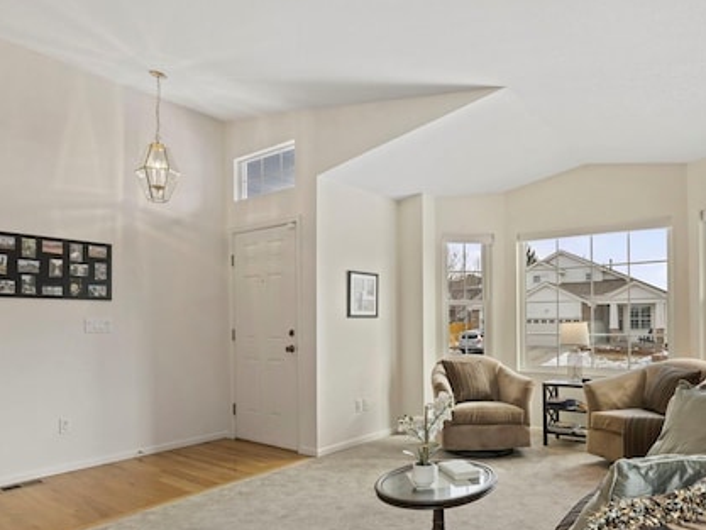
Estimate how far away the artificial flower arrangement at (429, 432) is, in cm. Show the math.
Edges: (442, 391), (416, 465)
True size ≈ 37.0 cm
Apparent size = √((442 − 416)² + (465 − 391)²) = 78 px
Focal length ≈ 500 px
Depth = focal length × true size ÷ apparent size = 500 × 37.0 ÷ 78 = 237.2 cm
